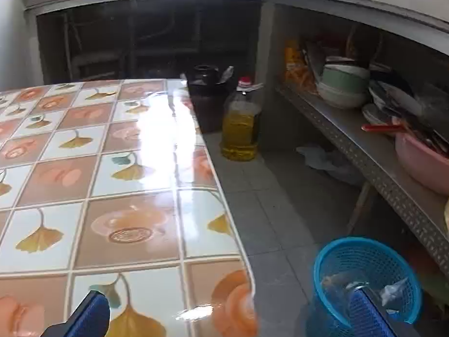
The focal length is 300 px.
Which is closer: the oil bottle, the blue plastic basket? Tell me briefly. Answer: Looks like the blue plastic basket.
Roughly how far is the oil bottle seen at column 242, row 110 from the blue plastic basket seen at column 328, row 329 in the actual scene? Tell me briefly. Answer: ~89.7 centimetres
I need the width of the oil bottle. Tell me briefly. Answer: Close to 14.8 centimetres.
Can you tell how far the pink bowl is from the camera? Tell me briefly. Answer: Somewhere near 52.1 centimetres.
